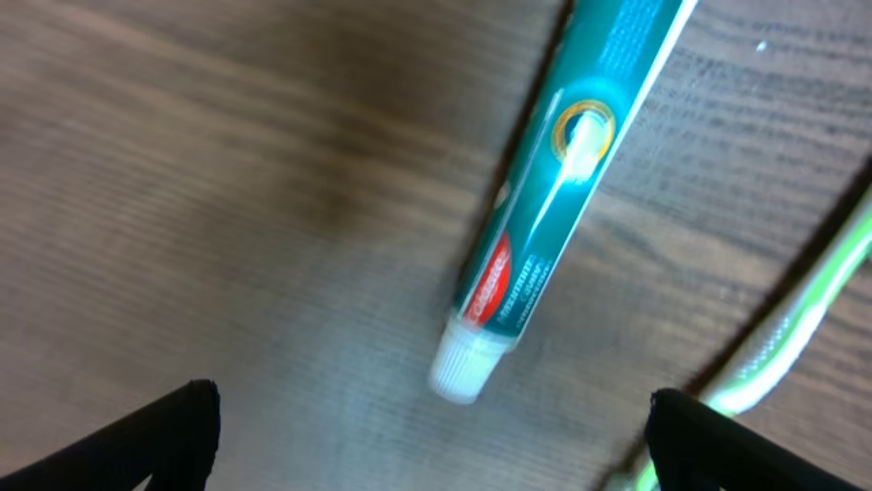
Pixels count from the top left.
Gust hitting the green toothpaste tube on its outward-facing side: would it move left or right in the photo? left
If the gripper needs to reach the green toothpaste tube, does it go left or right from the camera's viewpoint? right
